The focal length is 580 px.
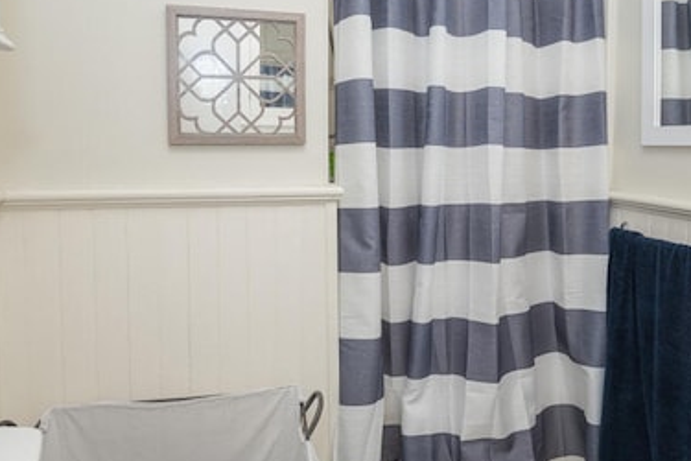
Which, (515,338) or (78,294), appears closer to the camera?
(78,294)

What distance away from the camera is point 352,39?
4.72 ft

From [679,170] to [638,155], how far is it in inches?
6.0

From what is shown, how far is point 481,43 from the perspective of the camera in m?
1.52

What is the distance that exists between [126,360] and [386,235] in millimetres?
672

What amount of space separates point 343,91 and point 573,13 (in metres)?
0.72

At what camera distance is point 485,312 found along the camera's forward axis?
158cm

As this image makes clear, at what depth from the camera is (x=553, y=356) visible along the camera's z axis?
1.69 meters

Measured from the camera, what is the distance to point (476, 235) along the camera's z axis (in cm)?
158

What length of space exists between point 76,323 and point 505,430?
3.74 ft

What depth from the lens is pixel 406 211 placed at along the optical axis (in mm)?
1572

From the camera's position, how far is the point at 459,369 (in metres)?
1.62

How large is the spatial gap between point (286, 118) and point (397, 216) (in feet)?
1.30

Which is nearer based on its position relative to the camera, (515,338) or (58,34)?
(58,34)

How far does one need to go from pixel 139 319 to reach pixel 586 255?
117cm

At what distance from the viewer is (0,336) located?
1365mm

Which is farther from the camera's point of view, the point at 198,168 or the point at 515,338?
the point at 515,338

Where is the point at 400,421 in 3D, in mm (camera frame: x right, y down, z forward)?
(162, 524, 1638)

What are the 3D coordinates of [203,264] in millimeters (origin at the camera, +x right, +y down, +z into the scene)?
(-316, 74, 1412)

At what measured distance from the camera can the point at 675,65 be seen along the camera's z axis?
1394mm

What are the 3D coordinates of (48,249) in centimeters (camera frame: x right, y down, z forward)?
(-62, 4, 136)
